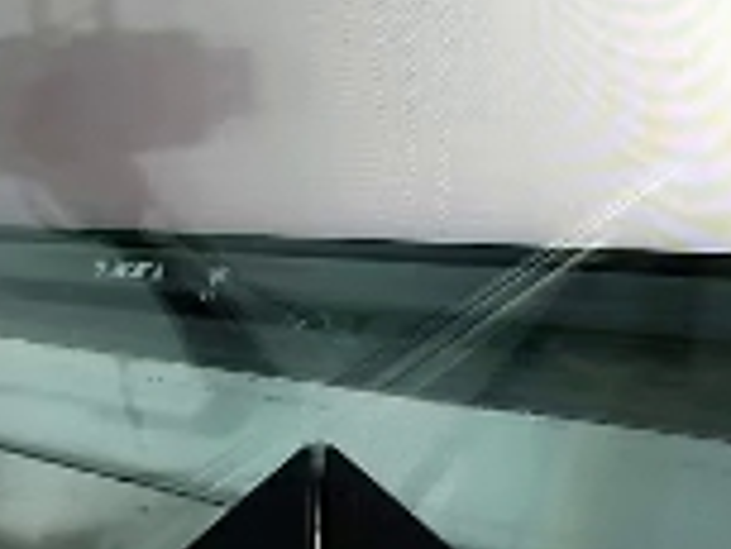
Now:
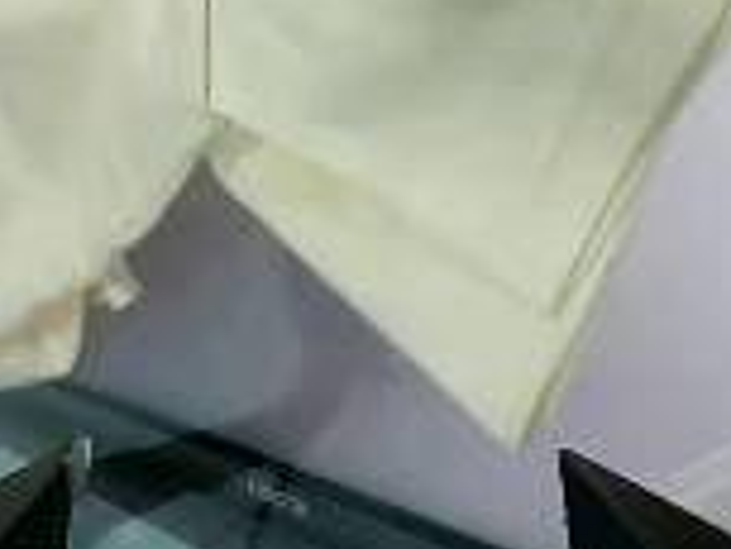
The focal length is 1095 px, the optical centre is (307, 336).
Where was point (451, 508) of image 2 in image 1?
[331, 218]
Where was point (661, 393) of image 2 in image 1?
out of view
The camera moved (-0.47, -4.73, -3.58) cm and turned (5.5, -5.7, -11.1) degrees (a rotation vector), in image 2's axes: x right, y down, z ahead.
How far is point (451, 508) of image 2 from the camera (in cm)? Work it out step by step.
In image 1: (331, 218)
Lens distortion: small
Without the rotation = (331, 218) rotated by (-5.5, 5.7, 11.1) degrees = (452, 340)
Shift in y = 340 - 508 = -168 px
Pixels from centre = 340 - 336 = 4 px
Depth = (focal length * move down - pixels from centre * move ahead) / shift = (1095 * (-4.73) - 4 * (-3.58)) / (-168) = (-5179.35 - (-14.32)) / (-168) = -5165.03 / (-168) = 30.7 cm
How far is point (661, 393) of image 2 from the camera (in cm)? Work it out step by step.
In image 1: out of view, so can't triangulate
Depth ≈ 24.7 cm
